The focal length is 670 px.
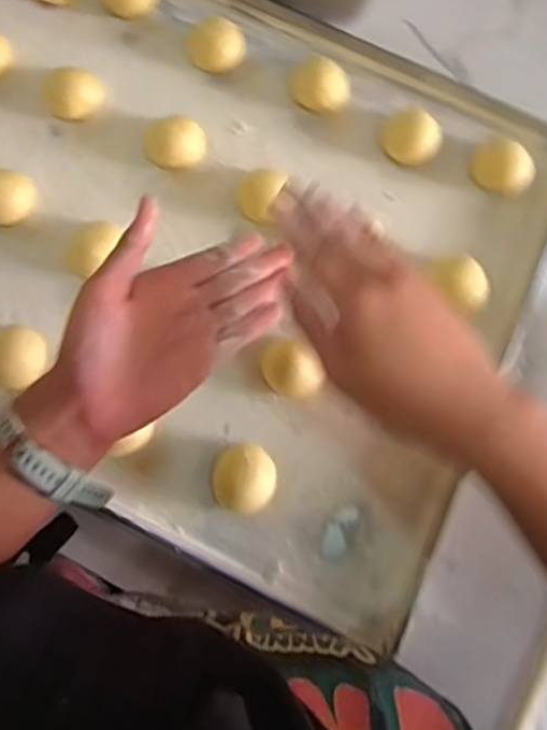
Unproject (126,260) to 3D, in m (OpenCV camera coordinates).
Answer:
(-0.078, -0.055, 0.345)

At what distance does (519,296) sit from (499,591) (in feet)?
0.673

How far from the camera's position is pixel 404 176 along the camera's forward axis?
0.525 m

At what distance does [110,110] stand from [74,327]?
240mm

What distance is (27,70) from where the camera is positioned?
0.490m

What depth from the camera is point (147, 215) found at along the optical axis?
34.5 centimetres

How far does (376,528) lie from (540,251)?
239mm

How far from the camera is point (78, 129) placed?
0.499 metres

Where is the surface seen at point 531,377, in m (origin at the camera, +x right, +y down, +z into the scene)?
(0.192, 0.006, 0.526)

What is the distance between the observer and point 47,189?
1.660 feet

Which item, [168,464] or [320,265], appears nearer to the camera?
[320,265]

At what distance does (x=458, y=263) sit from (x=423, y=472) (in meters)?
0.151

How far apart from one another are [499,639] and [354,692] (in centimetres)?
24.4

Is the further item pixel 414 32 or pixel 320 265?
pixel 414 32

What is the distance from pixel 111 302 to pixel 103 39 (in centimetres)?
28.9

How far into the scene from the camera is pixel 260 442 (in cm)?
50.5

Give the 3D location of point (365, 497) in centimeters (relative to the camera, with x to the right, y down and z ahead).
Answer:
(6.4, 9.0, 50.8)

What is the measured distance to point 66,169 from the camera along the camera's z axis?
0.505 metres

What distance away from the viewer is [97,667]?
269 millimetres

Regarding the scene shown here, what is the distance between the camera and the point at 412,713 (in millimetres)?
299
